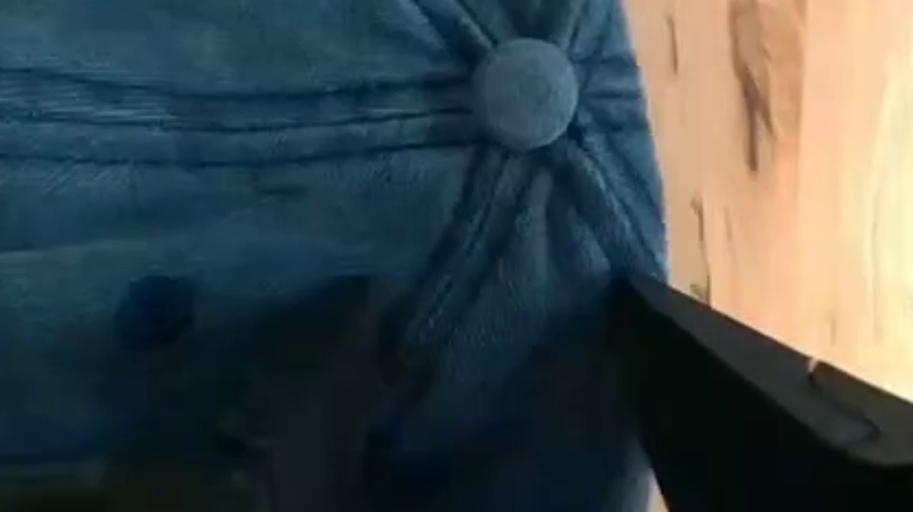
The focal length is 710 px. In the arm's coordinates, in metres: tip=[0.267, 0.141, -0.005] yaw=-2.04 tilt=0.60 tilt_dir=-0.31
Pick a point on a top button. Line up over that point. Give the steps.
Top button: pixel (524, 92)
Spot straight below the gripper: (504, 302)
Offset right in the image ≈ 0.003 m
Offset up in the image ≈ 0.031 m
Image right, in the arm's axes = (cos(yaw), sin(yaw)) = (cos(-2.04), sin(-2.04)) = (-0.452, -0.892)
Image up, in the arm's axes = (-sin(yaw), cos(yaw)) = (0.892, -0.452)
Move = offset right × image right + offset up × image up = 0.003 × (-0.452, -0.892) + 0.031 × (0.892, -0.452) = (0.026, -0.017) m
Target = tip + move = (0.267, 0.141) + (0.026, -0.017) = (0.293, 0.124) m
Length of the move = √(0.026² + (-0.017)²) = 0.031 m
Lined up before moving (within 0.02 m)? 0.031 ≥ 0.02, so no
